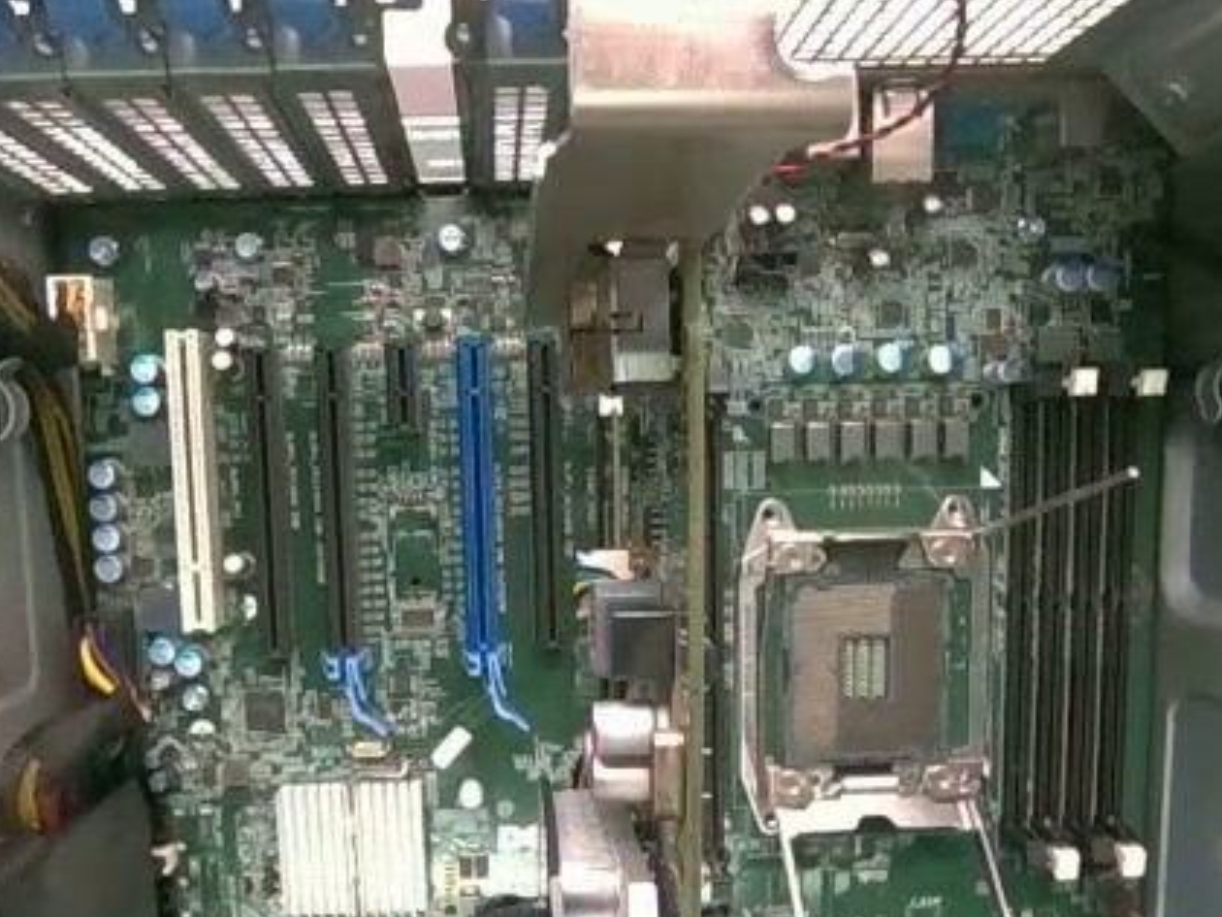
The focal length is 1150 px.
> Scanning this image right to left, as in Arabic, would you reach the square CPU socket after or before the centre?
Before
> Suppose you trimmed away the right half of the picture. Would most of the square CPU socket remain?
No
